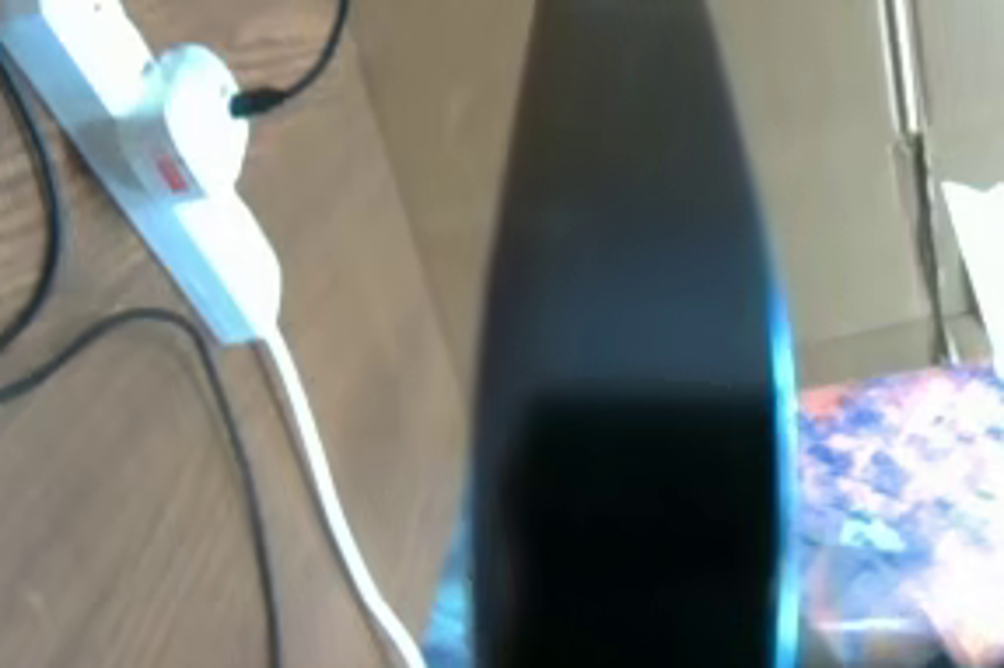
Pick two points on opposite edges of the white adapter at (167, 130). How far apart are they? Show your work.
Actual size ≈ 6.8 cm
Edge pixels: (102, 178), (232, 83)
Size in pixels = √((232 − 102)² + (178 − 83)²) = 161 px
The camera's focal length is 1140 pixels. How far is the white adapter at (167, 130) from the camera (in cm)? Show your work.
Depth = focal length × actual size ÷ size in pixels = 1140 × 6.8 ÷ 161 = 48.1 cm
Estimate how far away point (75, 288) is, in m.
0.46
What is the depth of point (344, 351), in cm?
75.6
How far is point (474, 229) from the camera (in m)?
0.99
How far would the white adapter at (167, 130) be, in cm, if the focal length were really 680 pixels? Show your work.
Depth = focal length × actual size ÷ size in pixels = 680 × 6.8 ÷ 161 = 28.7 cm
